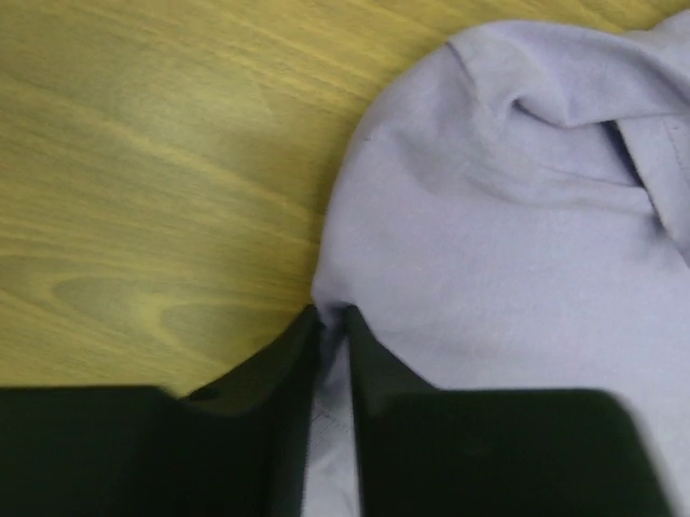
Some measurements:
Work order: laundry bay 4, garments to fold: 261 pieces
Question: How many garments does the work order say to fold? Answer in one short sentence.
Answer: The work order says to fold 261 pieces.

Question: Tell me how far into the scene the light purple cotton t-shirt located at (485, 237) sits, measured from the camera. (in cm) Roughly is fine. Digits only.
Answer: 15

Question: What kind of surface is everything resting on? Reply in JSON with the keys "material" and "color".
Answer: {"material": "wood", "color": "yellowish brown"}

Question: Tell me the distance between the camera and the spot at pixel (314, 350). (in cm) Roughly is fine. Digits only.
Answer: 13

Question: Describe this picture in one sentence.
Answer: Two dark gripper fingers are at the edge of a pale purple piece of fabric that lies partly folded on a wooden surface.

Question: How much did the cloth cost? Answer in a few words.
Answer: Can't tell from the photo.

